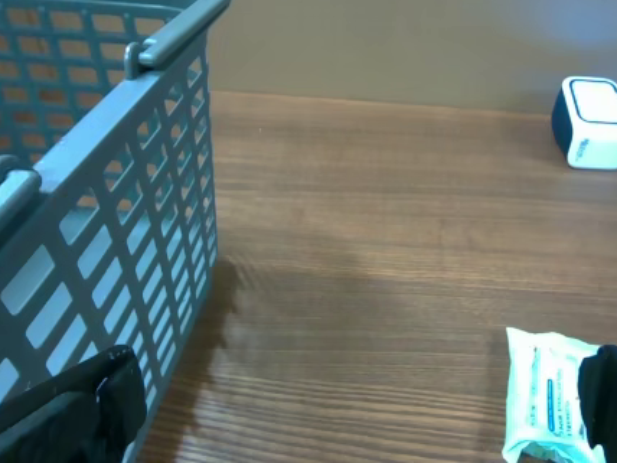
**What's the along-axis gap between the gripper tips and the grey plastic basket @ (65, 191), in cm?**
9.2 cm

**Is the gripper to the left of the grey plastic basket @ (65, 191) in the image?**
nope

